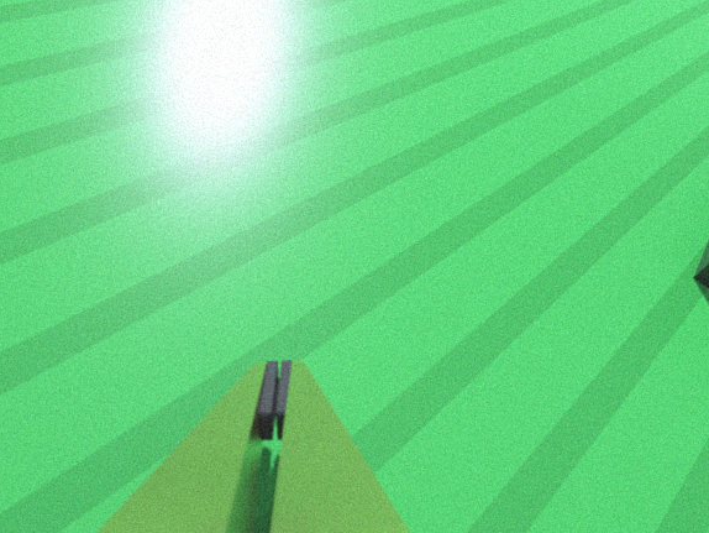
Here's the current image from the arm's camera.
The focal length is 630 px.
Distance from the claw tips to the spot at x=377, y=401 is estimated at 0.025 m.
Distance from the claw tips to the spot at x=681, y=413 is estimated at 0.106 m.
